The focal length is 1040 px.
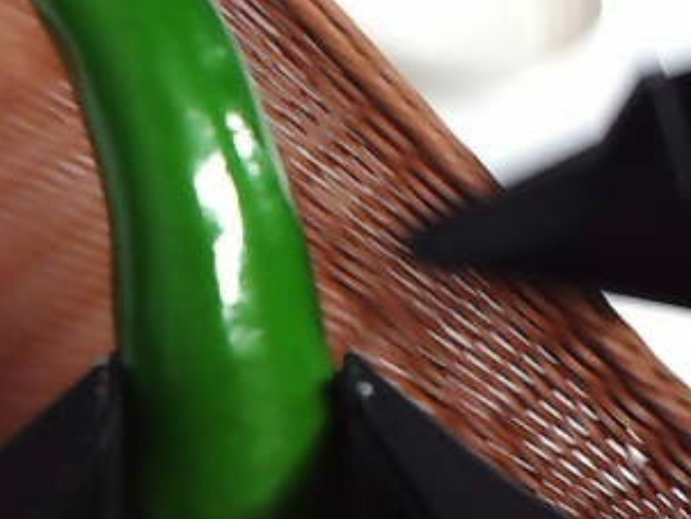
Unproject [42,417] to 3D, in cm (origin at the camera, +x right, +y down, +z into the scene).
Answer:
(-3.2, 1.7, 11.0)

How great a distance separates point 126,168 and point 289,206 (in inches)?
0.81

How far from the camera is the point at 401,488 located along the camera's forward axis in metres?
0.099

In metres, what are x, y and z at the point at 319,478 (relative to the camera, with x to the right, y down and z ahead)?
(-0.003, 0.025, 0.120)

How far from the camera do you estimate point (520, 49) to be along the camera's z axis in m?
0.616

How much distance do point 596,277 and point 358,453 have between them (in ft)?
0.706

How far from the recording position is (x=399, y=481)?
100 mm

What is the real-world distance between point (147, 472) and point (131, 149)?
3.8 cm

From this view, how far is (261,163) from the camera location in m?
0.126

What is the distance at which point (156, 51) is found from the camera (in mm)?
125

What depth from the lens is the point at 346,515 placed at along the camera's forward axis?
0.122 m

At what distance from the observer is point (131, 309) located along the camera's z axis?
4.80 inches

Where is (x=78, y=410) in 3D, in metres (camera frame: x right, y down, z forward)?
(-0.029, 0.016, 0.112)

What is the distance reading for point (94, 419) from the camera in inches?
4.28

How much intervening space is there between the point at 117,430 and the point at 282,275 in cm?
2.6

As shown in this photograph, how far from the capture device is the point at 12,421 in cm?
34.6
